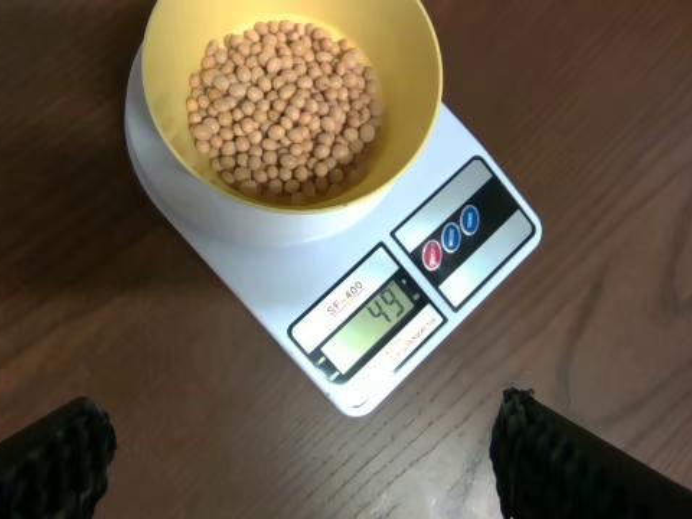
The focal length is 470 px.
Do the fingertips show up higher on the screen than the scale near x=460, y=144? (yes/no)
No.
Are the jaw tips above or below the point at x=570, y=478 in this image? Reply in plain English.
In the image, the jaw tips are above the point at x=570, y=478.
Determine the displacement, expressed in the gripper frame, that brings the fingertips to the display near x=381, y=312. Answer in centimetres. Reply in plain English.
The TCP reaches the display near x=381, y=312 after a tool-frame translation of 4.0 cm right, 5.8 cm down and 13.5 cm forward.
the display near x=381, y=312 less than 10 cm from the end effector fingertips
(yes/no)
no
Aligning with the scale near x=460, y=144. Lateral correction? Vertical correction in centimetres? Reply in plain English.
The horizontal and vertical correction to target the scale near x=460, y=144 is 8.5 cm right and 1.7 cm up.
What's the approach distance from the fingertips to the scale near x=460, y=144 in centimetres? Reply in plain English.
The gripper's remaining advance to be level with the scale near x=460, y=144 is 18.5 cm.
